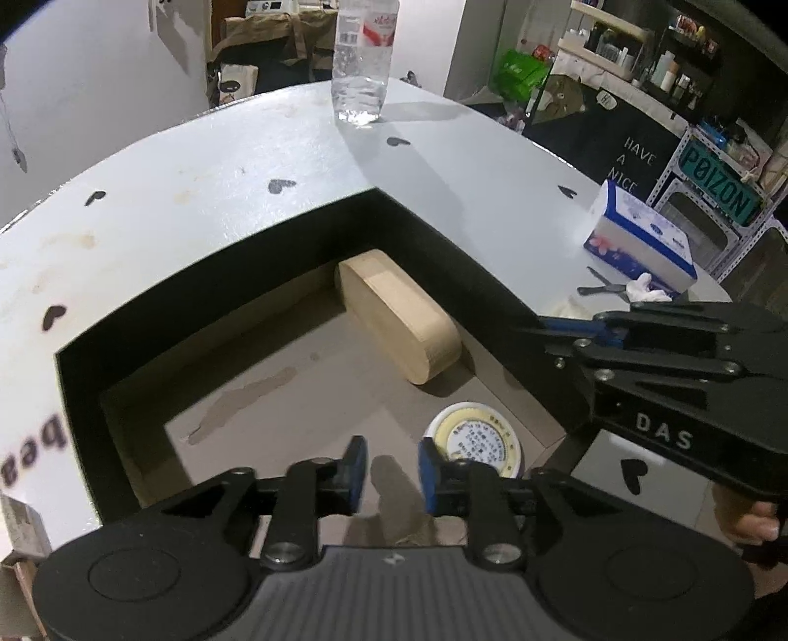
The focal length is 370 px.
1. Tell me how long the wooden block at (411,328) is, end to end.
0.081 meters
2. Based on this photo, what's the distance between the round tape measure at (469,430) and the wooden block at (411,328)?
0.059 meters
3. Give me the depth of the round tape measure at (469,430).
0.182 meters
